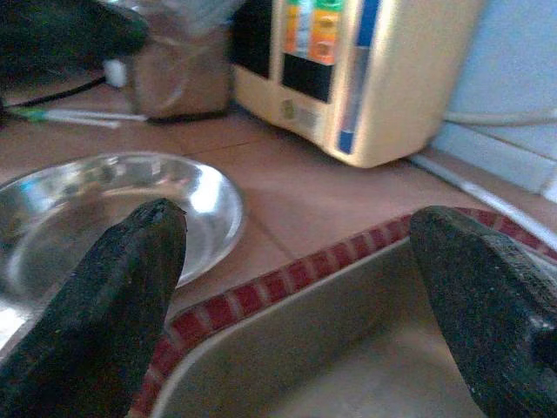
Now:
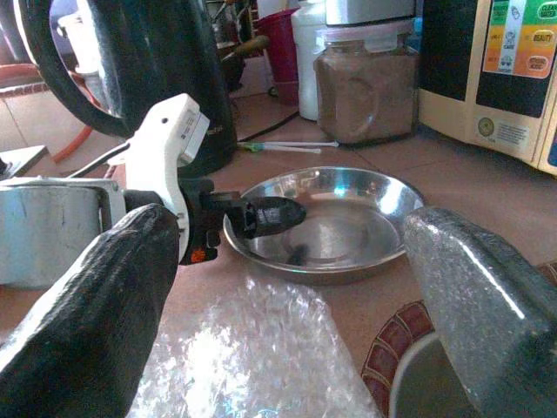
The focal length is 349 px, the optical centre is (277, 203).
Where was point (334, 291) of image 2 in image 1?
hidden
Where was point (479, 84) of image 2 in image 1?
[280, 65]
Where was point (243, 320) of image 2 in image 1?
out of view
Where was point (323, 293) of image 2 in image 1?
hidden
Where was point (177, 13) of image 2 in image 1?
out of view
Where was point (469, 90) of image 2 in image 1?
[273, 70]
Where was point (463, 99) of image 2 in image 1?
[269, 79]
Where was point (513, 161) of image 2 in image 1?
[312, 145]
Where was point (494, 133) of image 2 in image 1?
[294, 116]
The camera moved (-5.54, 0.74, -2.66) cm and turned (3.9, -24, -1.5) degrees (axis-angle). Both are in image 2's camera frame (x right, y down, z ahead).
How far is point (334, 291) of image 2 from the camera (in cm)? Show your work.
Same point in image 1: hidden, so can't triangulate
Depth ≈ 24.1 cm
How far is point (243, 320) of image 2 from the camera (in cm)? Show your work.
Same point in image 1: out of view, so can't triangulate
Depth ≈ 20.1 cm
